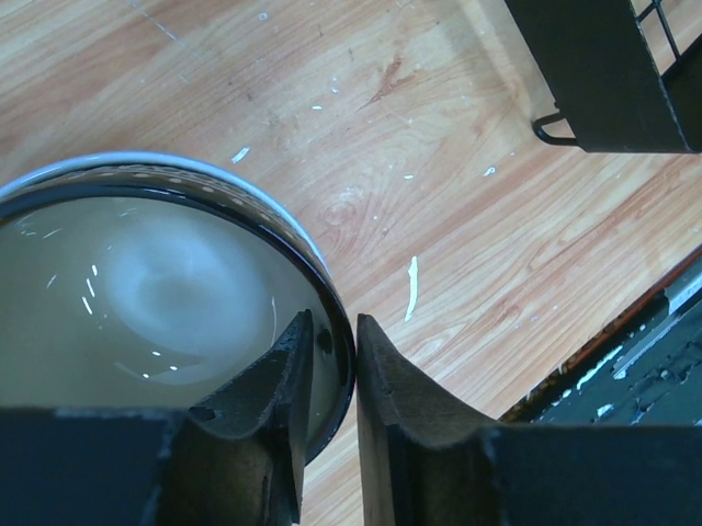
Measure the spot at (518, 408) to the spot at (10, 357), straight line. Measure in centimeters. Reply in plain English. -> The estimated distance from the spot at (10, 357) to the spot at (518, 408) is 28.6 cm.
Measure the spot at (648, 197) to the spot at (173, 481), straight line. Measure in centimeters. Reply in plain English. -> The estimated distance from the spot at (173, 481) to the spot at (648, 197) is 32.9 cm.
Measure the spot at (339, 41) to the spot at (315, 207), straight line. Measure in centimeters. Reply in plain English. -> The estimated distance from the spot at (315, 207) to the spot at (339, 41) is 7.0 cm.
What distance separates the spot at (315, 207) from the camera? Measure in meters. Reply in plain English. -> The spot at (315, 207) lies at roughly 0.212 m from the camera.
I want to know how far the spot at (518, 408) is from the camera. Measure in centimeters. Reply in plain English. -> The camera is separated from the spot at (518, 408) by 31.6 cm.
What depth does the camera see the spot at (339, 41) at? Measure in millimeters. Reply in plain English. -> The depth of the spot at (339, 41) is 198 mm.
